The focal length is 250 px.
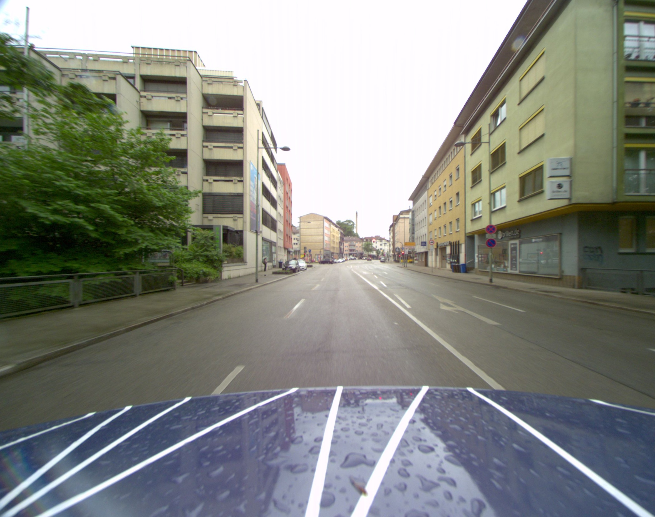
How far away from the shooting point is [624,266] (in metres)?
11.2

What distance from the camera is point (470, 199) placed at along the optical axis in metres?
21.6

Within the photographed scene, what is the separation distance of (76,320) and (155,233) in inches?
233

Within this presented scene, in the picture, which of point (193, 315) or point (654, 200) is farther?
point (654, 200)

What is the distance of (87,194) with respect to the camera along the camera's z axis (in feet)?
31.7

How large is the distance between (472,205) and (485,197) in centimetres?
259

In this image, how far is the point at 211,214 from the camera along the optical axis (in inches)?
933

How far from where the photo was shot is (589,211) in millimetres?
10750

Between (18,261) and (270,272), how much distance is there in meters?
19.6

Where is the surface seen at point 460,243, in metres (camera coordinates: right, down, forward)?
(14.50, -1.60, 26.74)

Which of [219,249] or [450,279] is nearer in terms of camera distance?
[219,249]

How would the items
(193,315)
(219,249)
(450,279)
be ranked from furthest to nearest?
(450,279), (219,249), (193,315)

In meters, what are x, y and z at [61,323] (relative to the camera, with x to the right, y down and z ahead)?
(-6.53, 1.61, 6.60)

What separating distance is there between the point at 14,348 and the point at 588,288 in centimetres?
1901

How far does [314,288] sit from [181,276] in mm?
7681

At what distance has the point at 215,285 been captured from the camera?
50.1 feet

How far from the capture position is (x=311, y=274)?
28039 mm

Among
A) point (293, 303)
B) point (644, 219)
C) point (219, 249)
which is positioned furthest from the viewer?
point (219, 249)

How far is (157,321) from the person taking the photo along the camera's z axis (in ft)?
22.8

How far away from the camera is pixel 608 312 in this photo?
24.0ft

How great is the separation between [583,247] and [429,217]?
31852 mm

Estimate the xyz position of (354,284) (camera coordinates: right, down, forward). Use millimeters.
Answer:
(1804, 1691, 16400)

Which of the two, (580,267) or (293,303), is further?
(580,267)
